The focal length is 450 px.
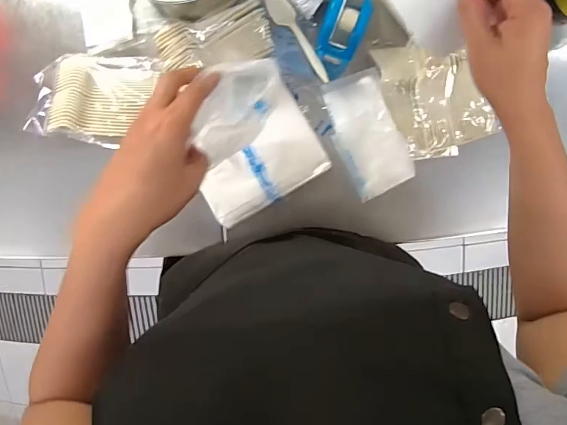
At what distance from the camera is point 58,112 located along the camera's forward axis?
0.545 metres

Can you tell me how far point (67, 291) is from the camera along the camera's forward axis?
0.340 m

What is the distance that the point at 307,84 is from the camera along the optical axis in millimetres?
556

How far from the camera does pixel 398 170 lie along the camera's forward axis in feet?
1.826

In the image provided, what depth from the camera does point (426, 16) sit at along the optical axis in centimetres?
32.1

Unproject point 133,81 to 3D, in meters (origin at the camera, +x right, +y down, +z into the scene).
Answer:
(-0.191, -0.165, 0.536)

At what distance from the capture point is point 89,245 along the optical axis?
0.332 m

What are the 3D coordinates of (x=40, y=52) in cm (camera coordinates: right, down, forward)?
(-34.4, -21.9, 54.0)

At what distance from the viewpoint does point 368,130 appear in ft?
1.810

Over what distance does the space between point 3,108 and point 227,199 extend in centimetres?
35.7

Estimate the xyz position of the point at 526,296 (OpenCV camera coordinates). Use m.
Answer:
(0.234, 0.086, 0.388)

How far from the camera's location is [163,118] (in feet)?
1.094

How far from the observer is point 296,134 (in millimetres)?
558
